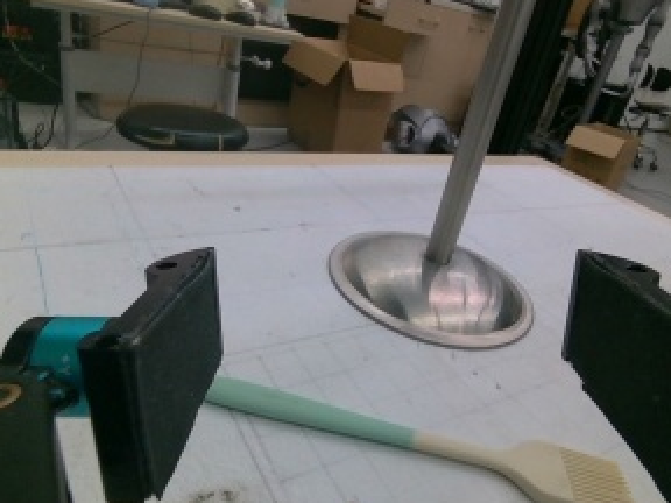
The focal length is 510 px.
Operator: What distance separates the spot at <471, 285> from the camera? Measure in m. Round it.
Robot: 0.36 metres
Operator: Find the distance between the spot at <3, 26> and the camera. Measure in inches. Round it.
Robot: 92 inches
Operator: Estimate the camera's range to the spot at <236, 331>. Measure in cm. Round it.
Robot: 28 centimetres
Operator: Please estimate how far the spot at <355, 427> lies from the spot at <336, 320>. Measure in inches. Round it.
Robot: 3 inches
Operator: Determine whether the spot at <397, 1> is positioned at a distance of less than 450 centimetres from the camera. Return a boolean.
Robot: true
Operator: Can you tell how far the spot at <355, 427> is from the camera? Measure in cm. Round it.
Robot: 23 centimetres
